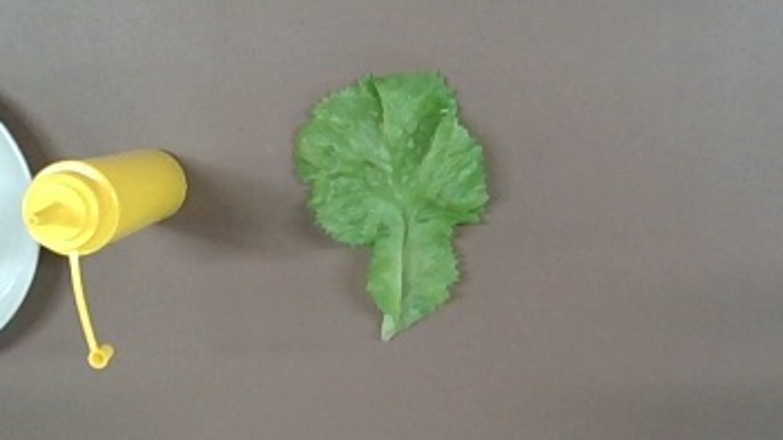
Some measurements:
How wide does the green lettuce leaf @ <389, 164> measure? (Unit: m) 0.107 m
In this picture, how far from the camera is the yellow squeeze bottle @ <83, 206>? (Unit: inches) 16.4 in
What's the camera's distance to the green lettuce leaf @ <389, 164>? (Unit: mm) 542 mm
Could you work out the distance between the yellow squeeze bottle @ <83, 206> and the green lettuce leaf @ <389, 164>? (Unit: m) 0.196 m
